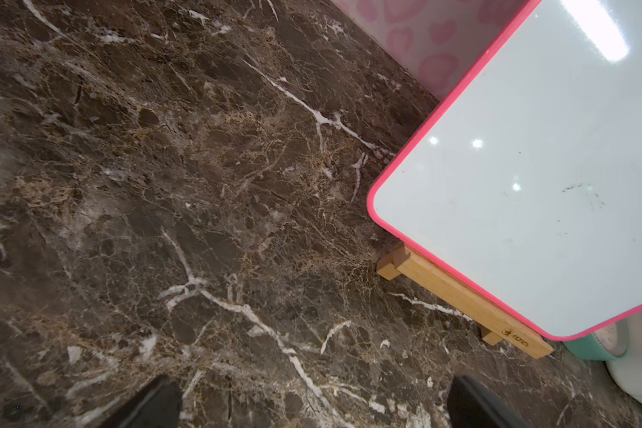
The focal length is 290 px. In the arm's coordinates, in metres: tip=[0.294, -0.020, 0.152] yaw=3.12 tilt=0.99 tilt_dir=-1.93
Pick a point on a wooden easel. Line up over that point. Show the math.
Wooden easel: at (500, 326)
Spot straight below the gripper: (228, 379)
Offset right in the picture ≈ 0.237 m
Offset up in the picture ≈ 0.040 m
Picture right, in the arm's axes = (cos(yaw), sin(yaw)) = (cos(3.12), sin(3.12)) = (-1.000, 0.022)
Picture up, in the arm's axes = (-sin(yaw), cos(yaw)) = (-0.022, -1.000)
Move = offset right × picture right + offset up × picture up = 0.237 × (-1.000, 0.022) + 0.040 × (-0.022, -1.000) = (-0.238, -0.035) m
New position = tip + move = (0.294, -0.020) + (-0.238, -0.035) = (0.056, -0.055) m
Length of the move = √((-0.238)² + (-0.035)²) = 0.241 m
Already lined up (within 0.02 m)? 0.241 ≥ 0.02, so no
